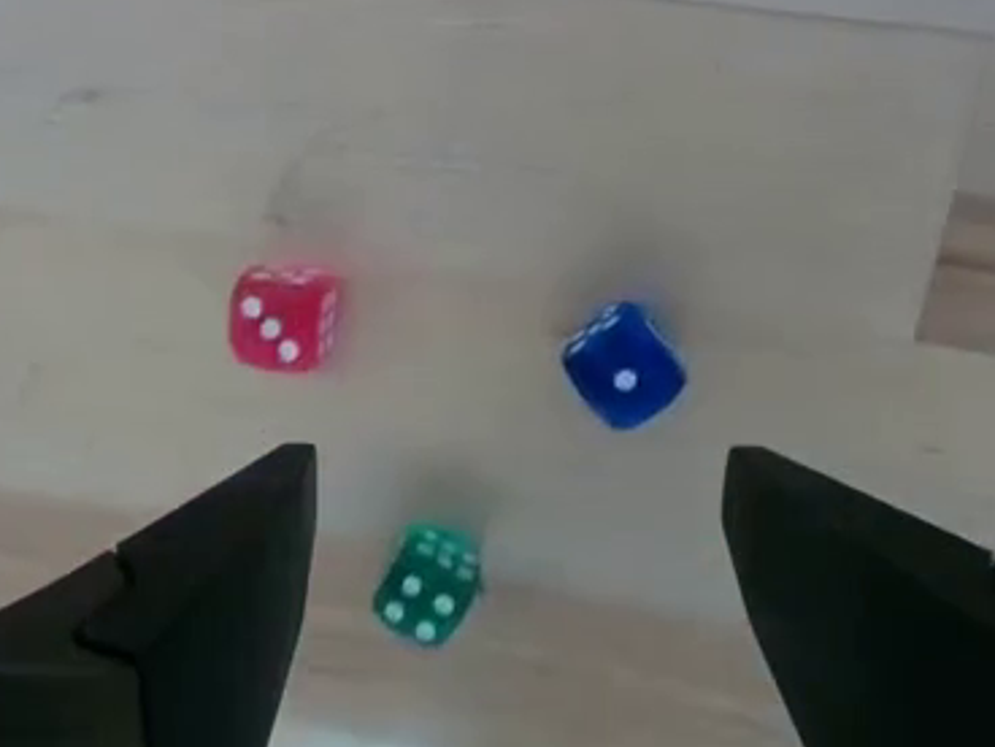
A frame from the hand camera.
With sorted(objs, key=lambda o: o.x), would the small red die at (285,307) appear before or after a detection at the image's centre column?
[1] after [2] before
[2] before
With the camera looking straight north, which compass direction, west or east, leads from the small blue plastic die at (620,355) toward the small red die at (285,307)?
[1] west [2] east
[1] west
